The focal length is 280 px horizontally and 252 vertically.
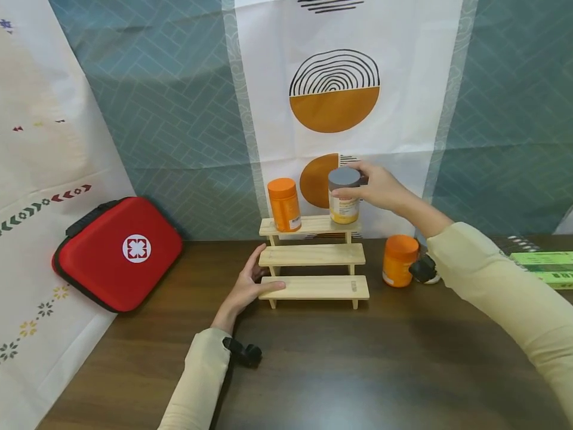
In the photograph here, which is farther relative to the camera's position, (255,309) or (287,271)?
(287,271)

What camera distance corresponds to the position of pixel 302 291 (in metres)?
0.524

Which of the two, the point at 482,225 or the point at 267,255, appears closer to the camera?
the point at 267,255

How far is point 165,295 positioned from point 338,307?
14.69 inches

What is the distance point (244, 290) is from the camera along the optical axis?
0.515 metres

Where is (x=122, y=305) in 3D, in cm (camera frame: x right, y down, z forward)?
(-32.0, 19.5, 53.2)

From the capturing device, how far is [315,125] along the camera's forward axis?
1.726 ft

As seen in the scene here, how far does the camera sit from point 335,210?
501 mm

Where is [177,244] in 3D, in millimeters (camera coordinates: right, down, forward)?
(-272, 82, 690)

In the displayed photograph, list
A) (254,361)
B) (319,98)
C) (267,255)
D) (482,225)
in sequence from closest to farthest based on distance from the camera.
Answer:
(254,361) → (319,98) → (267,255) → (482,225)

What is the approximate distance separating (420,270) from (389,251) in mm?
119

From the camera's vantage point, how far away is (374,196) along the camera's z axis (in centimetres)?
40.9

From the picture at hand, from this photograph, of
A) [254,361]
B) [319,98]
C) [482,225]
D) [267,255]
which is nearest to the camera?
[254,361]

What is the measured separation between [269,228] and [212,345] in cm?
25.5

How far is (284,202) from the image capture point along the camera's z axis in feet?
1.663

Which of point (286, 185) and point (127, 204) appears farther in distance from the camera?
point (127, 204)

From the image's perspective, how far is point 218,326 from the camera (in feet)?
1.530

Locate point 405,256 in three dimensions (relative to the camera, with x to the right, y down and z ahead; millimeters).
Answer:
(207, 81, 504)

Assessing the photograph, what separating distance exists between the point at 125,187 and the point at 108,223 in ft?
0.379

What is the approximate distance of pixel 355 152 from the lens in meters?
0.557

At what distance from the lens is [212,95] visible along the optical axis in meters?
0.468

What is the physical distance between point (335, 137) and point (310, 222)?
0.188 meters

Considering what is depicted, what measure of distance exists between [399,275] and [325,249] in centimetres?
14.3
